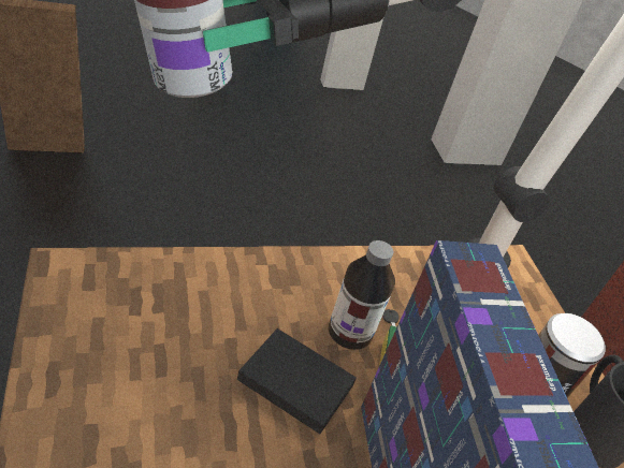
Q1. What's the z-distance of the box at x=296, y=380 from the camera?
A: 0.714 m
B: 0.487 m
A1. A

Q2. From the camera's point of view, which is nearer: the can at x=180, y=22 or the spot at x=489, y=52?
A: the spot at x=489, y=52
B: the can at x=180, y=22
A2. B

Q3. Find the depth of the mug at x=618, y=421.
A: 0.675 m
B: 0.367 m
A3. A

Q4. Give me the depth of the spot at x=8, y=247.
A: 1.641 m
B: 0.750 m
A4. A

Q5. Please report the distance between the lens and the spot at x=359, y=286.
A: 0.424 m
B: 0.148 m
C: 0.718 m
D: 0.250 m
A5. C

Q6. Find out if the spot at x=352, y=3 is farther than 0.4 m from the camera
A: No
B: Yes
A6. B

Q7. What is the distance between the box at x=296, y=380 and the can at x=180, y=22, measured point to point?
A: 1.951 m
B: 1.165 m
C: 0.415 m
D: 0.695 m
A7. C

